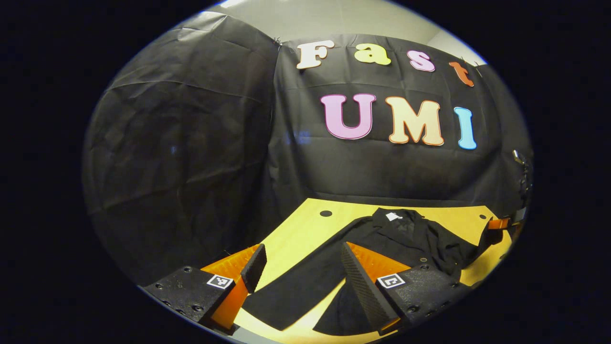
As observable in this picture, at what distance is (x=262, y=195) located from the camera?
84.4 centimetres

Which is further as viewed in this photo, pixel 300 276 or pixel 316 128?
pixel 316 128

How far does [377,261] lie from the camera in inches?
3.40

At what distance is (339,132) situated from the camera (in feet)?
2.52

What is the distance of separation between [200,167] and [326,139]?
0.63 metres

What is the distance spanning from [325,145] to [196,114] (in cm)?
64.8

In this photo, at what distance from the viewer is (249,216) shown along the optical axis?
71.9 cm

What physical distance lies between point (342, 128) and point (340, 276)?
74.0 centimetres

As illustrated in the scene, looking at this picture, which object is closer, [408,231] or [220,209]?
[408,231]

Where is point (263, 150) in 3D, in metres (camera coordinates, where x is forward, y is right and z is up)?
(0.842, -0.241, 0.151)

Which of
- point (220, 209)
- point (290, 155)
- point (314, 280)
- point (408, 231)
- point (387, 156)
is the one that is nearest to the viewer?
point (314, 280)

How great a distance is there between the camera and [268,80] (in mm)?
811

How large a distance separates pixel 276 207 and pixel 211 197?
541 millimetres

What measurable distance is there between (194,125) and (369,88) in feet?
2.80

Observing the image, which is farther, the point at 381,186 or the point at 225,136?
the point at 381,186

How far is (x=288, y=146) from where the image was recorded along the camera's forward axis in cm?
89.6

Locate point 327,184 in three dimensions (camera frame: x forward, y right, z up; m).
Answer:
(0.833, 0.125, -0.072)

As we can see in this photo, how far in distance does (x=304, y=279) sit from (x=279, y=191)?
73.6 centimetres

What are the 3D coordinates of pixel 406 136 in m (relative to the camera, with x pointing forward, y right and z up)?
(0.623, 0.517, 0.213)

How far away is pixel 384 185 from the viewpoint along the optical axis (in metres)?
0.71

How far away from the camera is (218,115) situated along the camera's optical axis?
1.601ft

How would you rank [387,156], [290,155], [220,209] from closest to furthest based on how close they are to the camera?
[220,209]
[387,156]
[290,155]

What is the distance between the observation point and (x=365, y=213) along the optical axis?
1.746 ft
